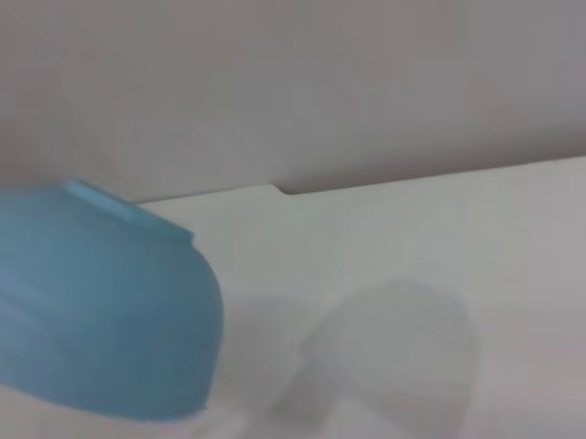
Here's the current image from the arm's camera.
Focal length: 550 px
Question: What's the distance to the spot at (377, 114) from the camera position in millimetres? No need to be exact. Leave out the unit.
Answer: 489

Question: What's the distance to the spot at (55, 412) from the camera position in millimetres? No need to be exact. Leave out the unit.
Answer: 571

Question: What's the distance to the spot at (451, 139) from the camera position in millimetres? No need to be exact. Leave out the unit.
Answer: 483

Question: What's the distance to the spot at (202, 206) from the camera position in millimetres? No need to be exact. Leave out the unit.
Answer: 685

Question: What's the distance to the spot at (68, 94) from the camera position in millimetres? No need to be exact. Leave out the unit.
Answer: 627

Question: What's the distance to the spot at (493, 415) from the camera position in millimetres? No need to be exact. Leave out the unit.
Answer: 304

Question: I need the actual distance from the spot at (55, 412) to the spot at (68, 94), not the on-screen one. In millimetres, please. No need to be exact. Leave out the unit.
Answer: 342

